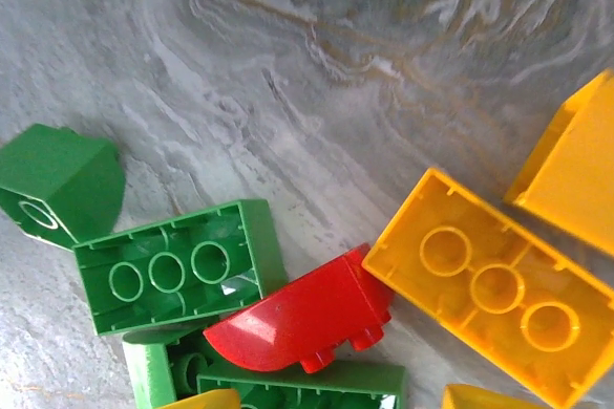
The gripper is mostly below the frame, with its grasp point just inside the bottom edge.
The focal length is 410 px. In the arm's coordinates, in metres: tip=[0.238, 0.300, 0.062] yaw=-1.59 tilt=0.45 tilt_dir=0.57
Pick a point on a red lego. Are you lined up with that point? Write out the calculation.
Red lego: at (337, 304)
Going straight down, the gripper lands at: (375, 349)
Offset right in the image ≈ -0.004 m
Offset up in the image ≈ 0.021 m
Image right, in the arm's axes = (cos(yaw), sin(yaw)) = (cos(-1.59), sin(-1.59)) = (-0.019, -1.000)
Image up, in the arm's axes = (-sin(yaw), cos(yaw)) = (1.000, -0.019)
Move = offset right × image right + offset up × image up = -0.004 × (-0.019, -1.000) + 0.021 × (1.000, -0.019) = (0.021, 0.004) m
New position = tip + move = (0.238, 0.300) + (0.021, 0.004) = (0.259, 0.304) m
Length of the move = √(0.021² + 0.004²) = 0.021 m
Lined up (within 0.02 m)? 0.021 ≥ 0.02, so no
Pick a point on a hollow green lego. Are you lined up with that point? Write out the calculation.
Hollow green lego: at (61, 177)
Going straight down, the gripper lands at: (375, 349)
Offset right in the image ≈ -0.095 m
Offset up in the image ≈ 0.057 m
Image right, in the arm's axes = (cos(yaw), sin(yaw)) = (cos(-1.59), sin(-1.59)) = (-0.019, -1.000)
Image up, in the arm's axes = (-sin(yaw), cos(yaw)) = (1.000, -0.019)
Move = offset right × image right + offset up × image up = -0.095 × (-0.019, -1.000) + 0.057 × (1.000, -0.019) = (0.059, 0.094) m
New position = tip + move = (0.238, 0.300) + (0.059, 0.094) = (0.297, 0.394) m
Length of the move = √(0.059² + 0.094²) = 0.111 m
Lined up (within 0.02 m)? 0.111 ≥ 0.02, so no
